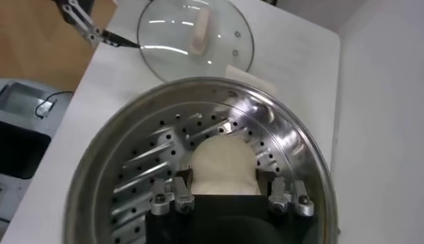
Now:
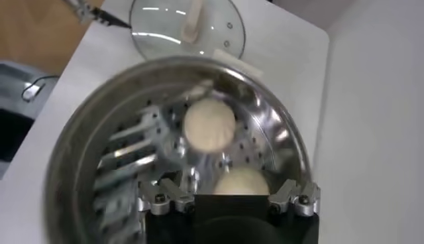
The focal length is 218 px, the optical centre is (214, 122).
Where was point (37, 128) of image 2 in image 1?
[54, 148]
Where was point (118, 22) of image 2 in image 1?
[127, 43]
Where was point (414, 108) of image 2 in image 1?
out of view
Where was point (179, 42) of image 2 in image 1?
[187, 53]
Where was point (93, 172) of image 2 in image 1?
[109, 199]
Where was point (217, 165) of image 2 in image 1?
hidden
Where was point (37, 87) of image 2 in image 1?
[50, 103]
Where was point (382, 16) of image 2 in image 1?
[397, 16]
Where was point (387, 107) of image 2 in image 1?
[408, 112]
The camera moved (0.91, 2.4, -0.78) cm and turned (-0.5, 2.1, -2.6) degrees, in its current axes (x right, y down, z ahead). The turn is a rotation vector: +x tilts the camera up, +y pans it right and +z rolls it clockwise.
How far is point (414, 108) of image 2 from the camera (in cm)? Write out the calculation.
In image 1: out of view, so can't triangulate
Depth by eye ≈ 37.3 cm
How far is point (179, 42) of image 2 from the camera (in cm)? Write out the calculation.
In image 1: (187, 53)
Lens distortion: small
With the camera's turn undone = (187, 53) rotated by (0.5, -2.1, 2.6) degrees = (182, 49)
Disparity in y = 49 − 42 = 7 px, too small to triangulate
Depth by eye ≈ 51.6 cm
